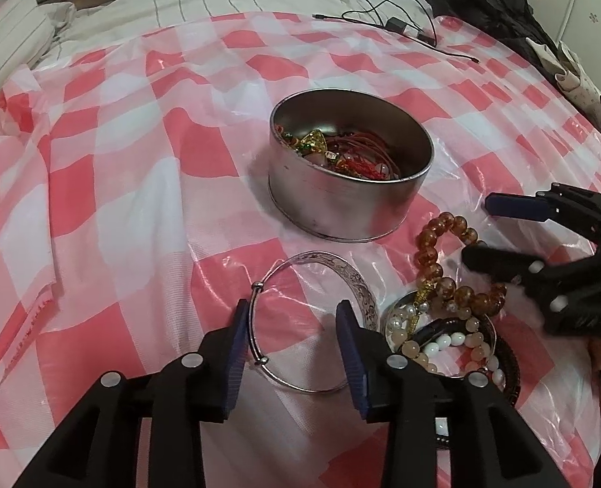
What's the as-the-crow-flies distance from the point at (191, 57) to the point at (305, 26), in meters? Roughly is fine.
0.21 m
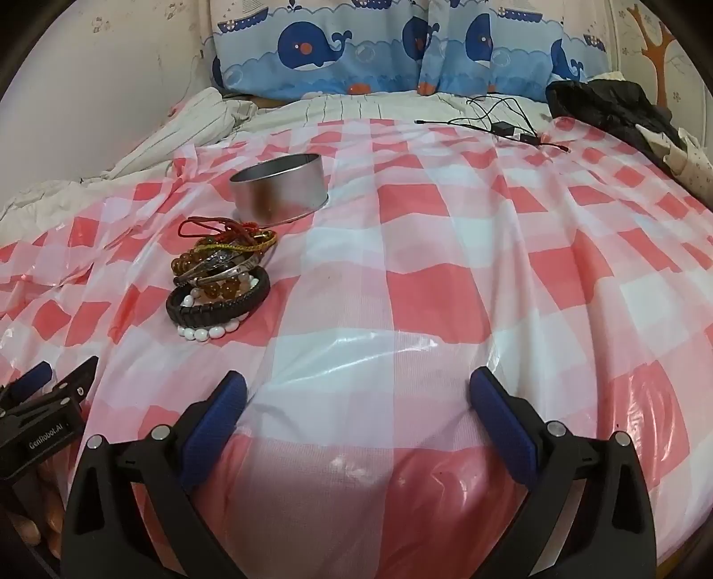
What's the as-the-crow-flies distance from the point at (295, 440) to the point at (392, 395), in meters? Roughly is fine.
0.04 m
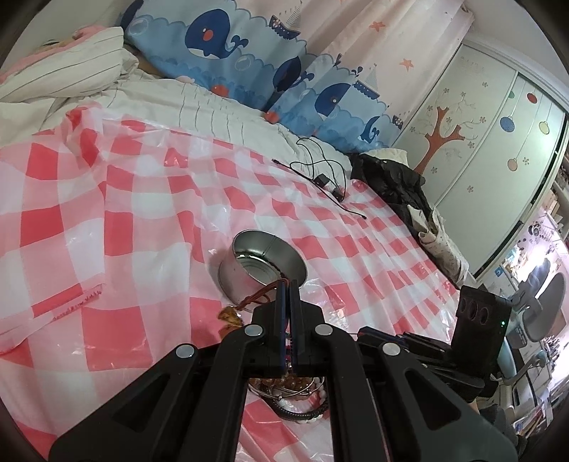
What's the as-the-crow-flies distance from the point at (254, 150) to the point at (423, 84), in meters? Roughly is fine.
1.38 m
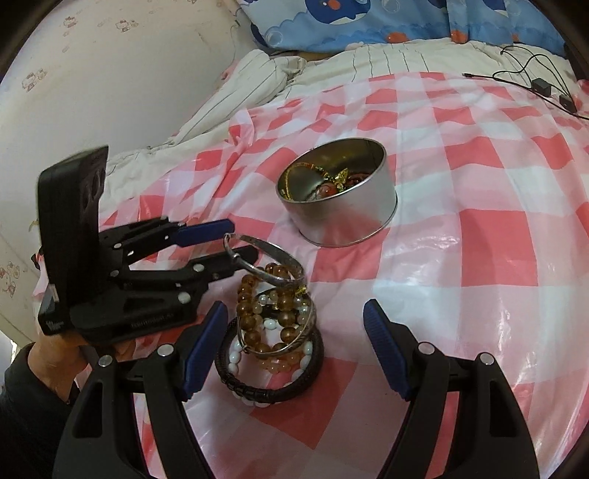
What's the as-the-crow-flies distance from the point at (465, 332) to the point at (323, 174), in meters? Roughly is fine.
0.19 m
